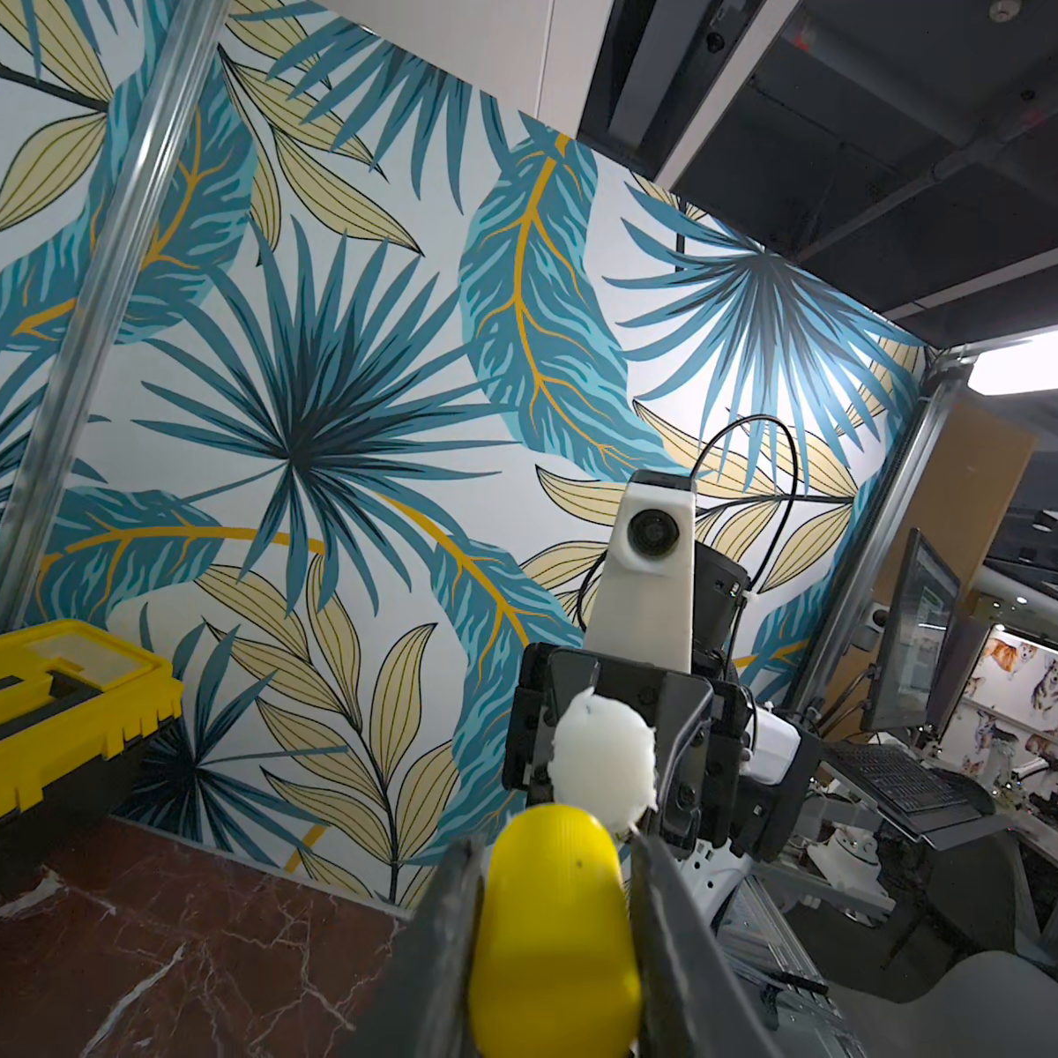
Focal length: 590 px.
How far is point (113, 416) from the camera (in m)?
0.73
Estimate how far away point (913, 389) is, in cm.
84.7
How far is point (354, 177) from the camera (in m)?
0.72
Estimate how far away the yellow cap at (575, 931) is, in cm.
7.4
